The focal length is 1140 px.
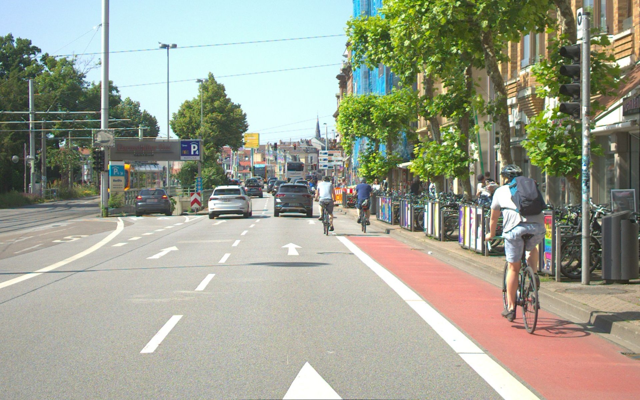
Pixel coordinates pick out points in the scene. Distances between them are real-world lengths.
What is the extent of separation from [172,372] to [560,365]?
3.35 m

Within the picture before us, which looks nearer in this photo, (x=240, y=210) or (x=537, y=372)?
(x=537, y=372)

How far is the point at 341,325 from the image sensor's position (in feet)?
40.3

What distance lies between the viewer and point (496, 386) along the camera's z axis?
8.71 m

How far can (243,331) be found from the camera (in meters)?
11.7

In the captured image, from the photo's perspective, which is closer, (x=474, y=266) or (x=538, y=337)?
(x=538, y=337)

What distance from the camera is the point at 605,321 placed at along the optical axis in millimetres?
12535

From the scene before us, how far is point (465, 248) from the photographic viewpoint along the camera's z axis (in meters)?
25.5

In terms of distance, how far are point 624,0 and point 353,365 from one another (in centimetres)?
2150

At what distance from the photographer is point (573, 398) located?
8.32m

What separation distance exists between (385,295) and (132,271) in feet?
21.6

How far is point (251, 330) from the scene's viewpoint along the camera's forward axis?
11.8m

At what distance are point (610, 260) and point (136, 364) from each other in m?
9.19

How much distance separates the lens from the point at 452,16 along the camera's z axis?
24.2 metres

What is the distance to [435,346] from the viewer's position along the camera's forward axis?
429 inches

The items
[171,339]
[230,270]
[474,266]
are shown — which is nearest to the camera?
[171,339]

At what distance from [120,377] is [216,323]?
11.3 feet

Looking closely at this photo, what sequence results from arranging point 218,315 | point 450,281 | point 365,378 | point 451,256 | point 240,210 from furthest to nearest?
1. point 240,210
2. point 451,256
3. point 450,281
4. point 218,315
5. point 365,378

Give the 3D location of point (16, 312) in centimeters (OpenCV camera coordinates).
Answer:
(-369, 142, 1401)

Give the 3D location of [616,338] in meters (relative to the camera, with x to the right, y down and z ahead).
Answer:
(3.09, 1.46, 11.82)

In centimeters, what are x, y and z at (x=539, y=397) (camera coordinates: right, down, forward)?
(162, 146, 835)

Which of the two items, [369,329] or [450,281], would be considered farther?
[450,281]

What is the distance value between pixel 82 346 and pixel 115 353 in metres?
0.76
